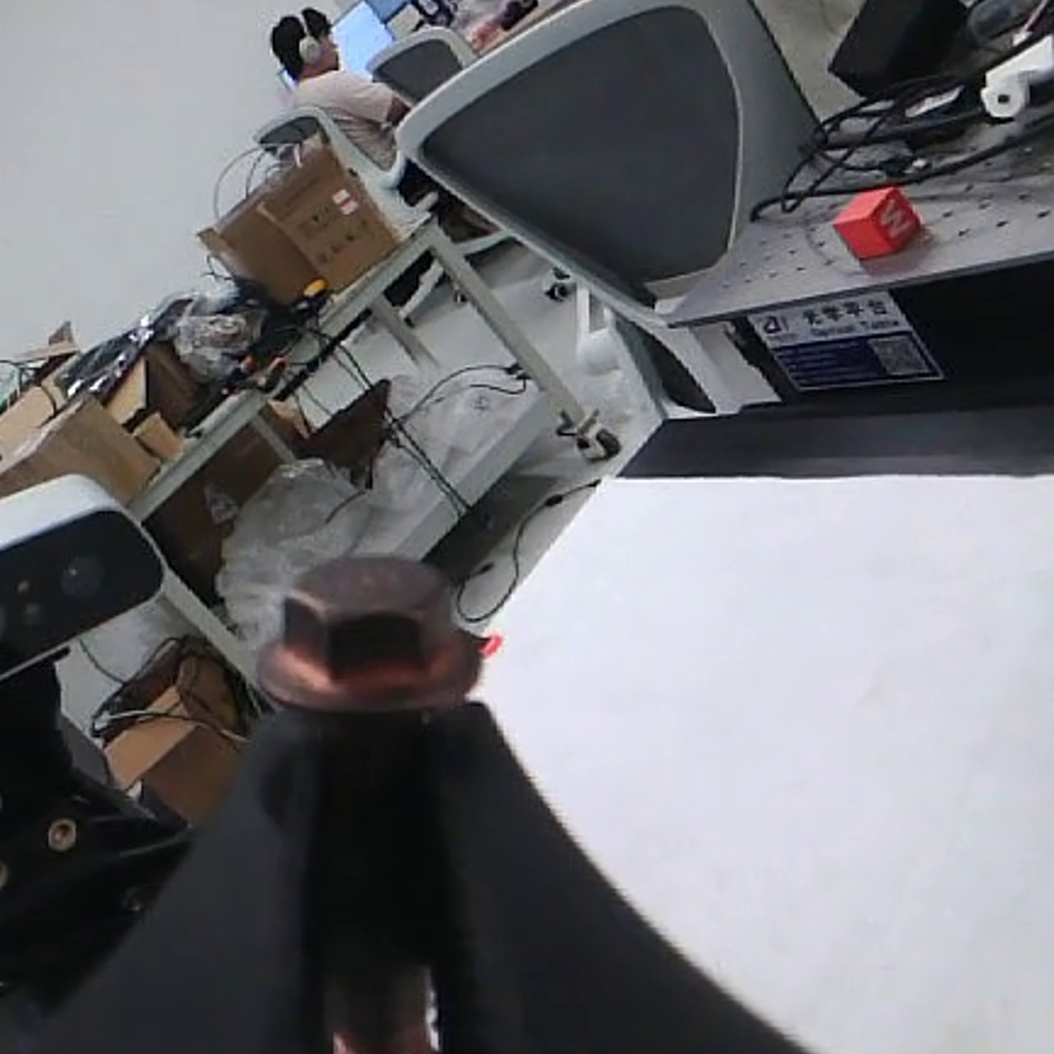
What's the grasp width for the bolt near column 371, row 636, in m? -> Just about 0.016m.
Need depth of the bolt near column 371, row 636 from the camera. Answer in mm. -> 101mm or so.
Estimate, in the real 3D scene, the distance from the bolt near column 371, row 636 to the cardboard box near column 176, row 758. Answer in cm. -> Best guess: 209.6cm.
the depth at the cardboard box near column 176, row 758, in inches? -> It's 82.7in away.
